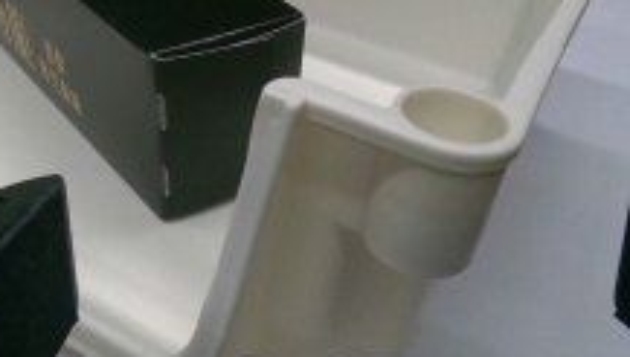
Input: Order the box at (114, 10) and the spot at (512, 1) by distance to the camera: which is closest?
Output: the box at (114, 10)
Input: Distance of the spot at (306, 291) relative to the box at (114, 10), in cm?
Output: ~9.3 centimetres
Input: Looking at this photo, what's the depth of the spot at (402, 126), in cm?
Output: ~8.9 centimetres
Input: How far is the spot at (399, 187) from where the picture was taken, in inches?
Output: ~3.6 inches
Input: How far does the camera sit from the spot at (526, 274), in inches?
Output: ~7.6 inches
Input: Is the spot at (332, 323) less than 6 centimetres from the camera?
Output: no
